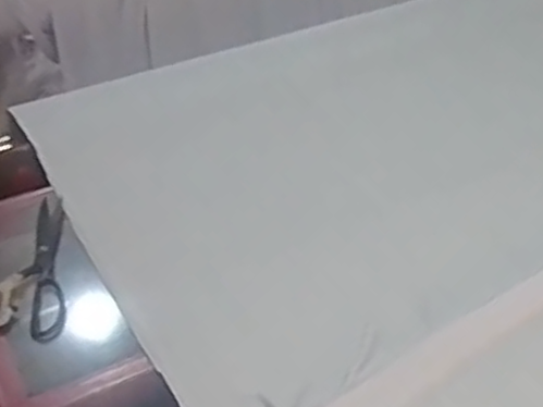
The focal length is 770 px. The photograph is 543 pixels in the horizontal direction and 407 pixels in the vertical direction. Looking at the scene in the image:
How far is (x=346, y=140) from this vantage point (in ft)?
3.644

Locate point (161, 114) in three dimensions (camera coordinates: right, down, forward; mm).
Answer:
(-171, -138, 1210)

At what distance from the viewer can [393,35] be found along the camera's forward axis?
1.280 meters

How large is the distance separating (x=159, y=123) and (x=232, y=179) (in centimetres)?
16.9

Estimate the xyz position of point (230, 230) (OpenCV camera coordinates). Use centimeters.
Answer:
(-5.7, 3.7, 106.9)

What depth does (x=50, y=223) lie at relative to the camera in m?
1.034

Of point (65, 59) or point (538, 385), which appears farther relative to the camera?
point (65, 59)

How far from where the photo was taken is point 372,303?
0.985m

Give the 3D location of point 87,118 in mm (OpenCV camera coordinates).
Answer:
(-287, -133, 1220)

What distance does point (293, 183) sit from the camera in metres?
1.093

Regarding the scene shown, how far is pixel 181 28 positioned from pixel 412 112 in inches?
29.84

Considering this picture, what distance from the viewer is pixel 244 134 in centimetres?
115.8

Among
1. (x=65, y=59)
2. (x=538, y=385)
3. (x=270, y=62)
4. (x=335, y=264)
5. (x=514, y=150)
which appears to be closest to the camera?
(x=538, y=385)

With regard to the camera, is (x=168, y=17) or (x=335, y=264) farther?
(x=168, y=17)

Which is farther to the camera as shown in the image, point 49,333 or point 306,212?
point 306,212

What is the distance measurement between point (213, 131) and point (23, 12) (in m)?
0.638

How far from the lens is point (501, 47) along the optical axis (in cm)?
133.0

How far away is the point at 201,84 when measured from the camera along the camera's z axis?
48.76 inches

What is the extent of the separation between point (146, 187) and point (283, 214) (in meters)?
0.206

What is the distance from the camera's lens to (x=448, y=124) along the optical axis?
113.8cm

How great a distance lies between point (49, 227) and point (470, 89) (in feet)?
2.179

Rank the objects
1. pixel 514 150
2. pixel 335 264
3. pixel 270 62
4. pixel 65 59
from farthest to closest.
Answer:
pixel 65 59 > pixel 270 62 > pixel 514 150 > pixel 335 264

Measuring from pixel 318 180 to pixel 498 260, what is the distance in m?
0.270
